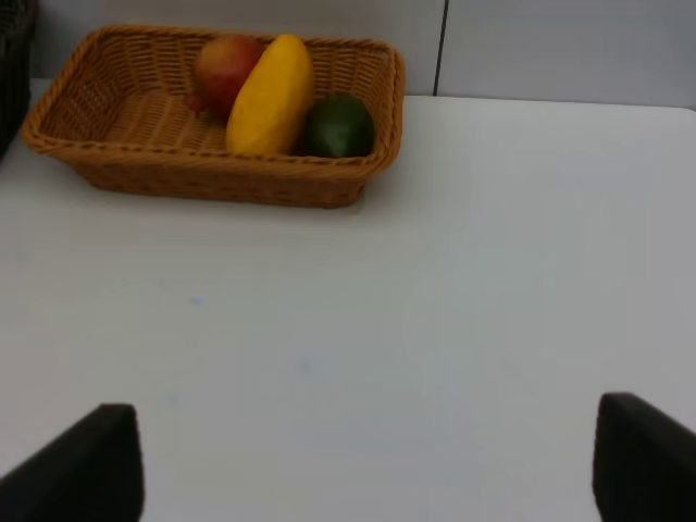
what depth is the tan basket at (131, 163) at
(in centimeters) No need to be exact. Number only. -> 50
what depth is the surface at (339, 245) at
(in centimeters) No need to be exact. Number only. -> 53
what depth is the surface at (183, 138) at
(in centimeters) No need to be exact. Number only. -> 61
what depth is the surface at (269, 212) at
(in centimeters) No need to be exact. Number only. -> 56
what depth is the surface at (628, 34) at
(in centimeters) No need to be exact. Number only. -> 63
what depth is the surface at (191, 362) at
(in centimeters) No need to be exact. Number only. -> 45
